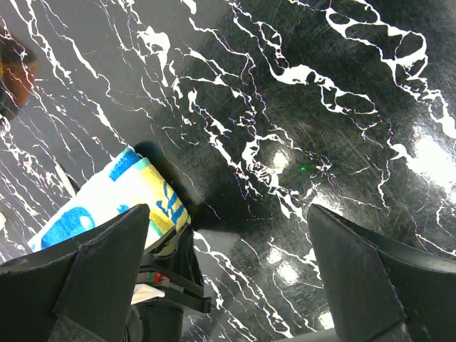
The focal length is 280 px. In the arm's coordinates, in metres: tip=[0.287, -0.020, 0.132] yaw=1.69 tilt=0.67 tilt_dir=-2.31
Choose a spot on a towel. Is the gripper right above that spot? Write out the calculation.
Towel: at (129, 182)
Spot straight below the gripper: (291, 150)
Error right in the image ≈ -0.184 m
Error up in the image ≈ -0.057 m
Image right, in the arm's axes = (cos(yaw), sin(yaw)) = (cos(1.69), sin(1.69)) = (-0.119, 0.993)
Image up, in the arm's axes = (-sin(yaw), cos(yaw)) = (-0.993, -0.119)
Move = error right × image right + error up × image up = -0.184 × (-0.119, 0.993) + (-0.057) × (-0.993, -0.119) = (0.078, -0.176) m
New position = tip + move = (0.287, -0.020) + (0.078, -0.176) = (0.365, -0.196) m
Distance to move = √(0.078² + (-0.176)²) = 0.193 m
Lined up (within 0.02 m)? 0.193 ≥ 0.02, so no
